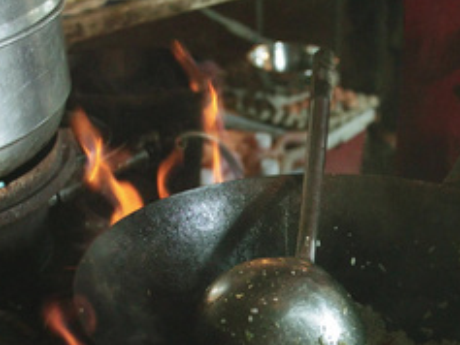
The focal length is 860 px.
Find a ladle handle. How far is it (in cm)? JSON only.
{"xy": [315, 152], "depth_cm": 63.6}
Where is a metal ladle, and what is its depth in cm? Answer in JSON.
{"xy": [286, 293], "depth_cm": 58.3}
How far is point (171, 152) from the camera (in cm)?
90.7
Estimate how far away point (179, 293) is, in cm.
64.7
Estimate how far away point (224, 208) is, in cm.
66.3
